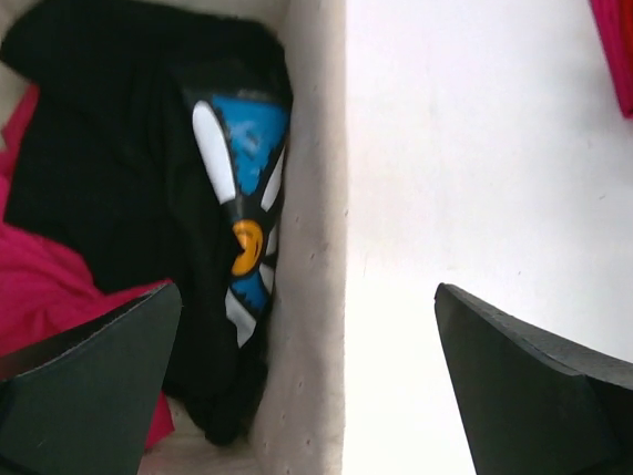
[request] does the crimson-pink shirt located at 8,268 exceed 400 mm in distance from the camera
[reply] no
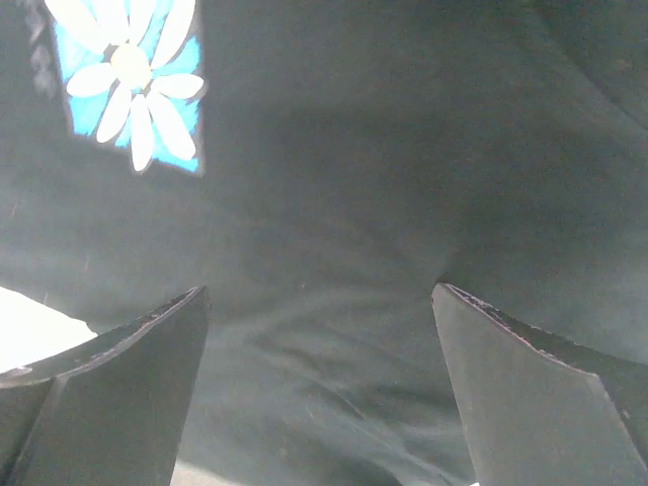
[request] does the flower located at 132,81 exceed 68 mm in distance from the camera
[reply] yes
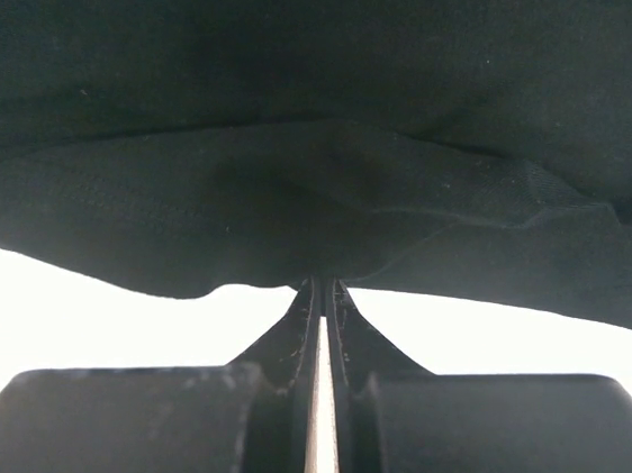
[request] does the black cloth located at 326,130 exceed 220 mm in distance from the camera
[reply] no
